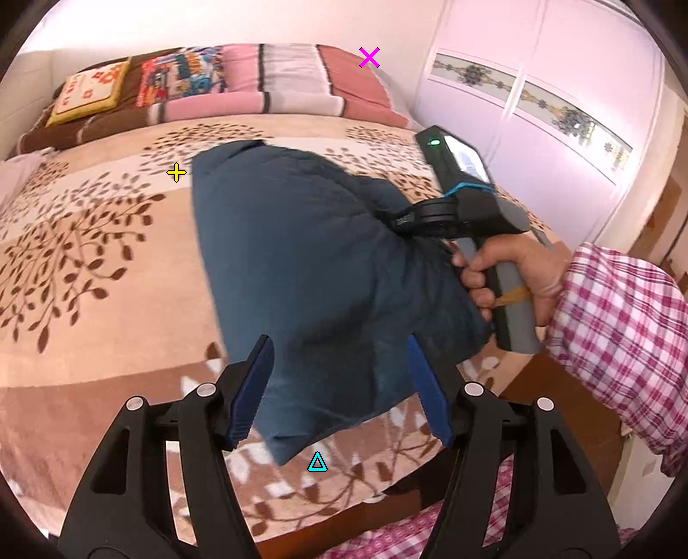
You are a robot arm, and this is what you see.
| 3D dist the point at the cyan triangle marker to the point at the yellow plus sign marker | 20.8 inches |
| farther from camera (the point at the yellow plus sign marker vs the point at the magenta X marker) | the point at the magenta X marker |
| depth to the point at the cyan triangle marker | 6.9 inches |
